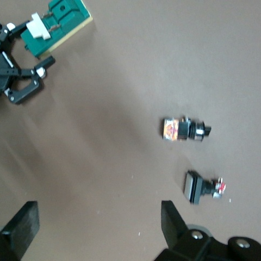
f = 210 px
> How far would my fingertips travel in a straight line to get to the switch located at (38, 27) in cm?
Measured at the fingertips, my distance to the switch located at (38, 27) is 30.0 centimeters.
